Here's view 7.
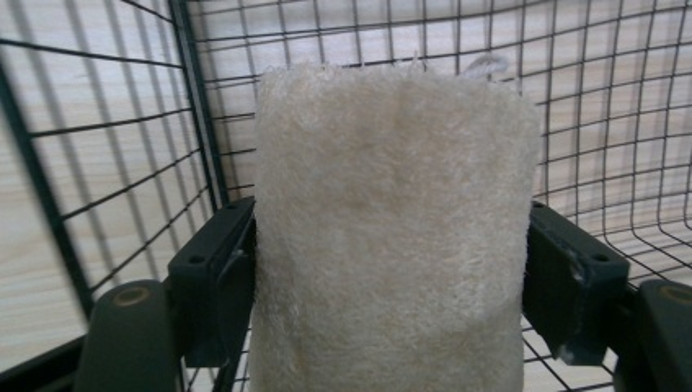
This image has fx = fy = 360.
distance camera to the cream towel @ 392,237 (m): 0.066
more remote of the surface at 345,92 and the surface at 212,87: surface at 212,87
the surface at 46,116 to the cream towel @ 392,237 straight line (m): 0.135
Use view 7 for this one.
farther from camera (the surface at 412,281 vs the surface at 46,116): surface at 46,116
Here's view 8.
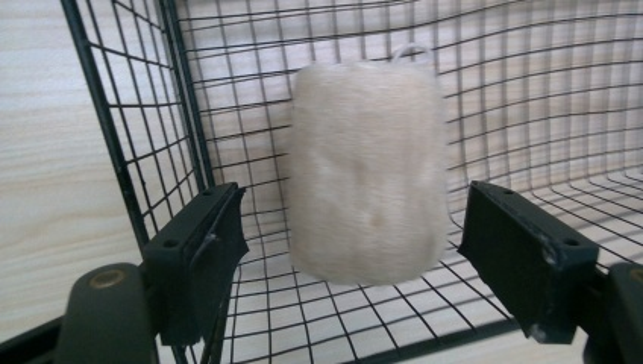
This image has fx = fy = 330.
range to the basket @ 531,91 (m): 0.181
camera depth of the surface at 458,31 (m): 0.166
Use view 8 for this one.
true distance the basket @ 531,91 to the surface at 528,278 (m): 0.148
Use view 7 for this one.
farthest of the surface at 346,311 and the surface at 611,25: surface at 611,25
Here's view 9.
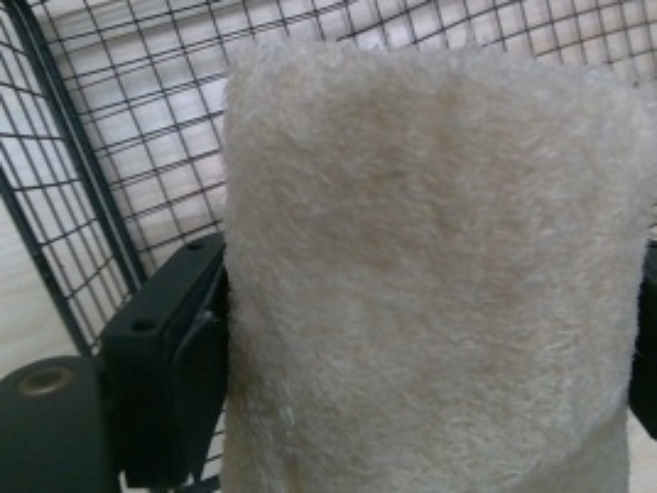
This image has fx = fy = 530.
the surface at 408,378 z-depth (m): 0.068
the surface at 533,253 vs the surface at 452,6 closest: surface at 533,253
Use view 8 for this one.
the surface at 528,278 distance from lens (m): 0.073
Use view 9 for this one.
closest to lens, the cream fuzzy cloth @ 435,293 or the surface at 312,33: cream fuzzy cloth @ 435,293
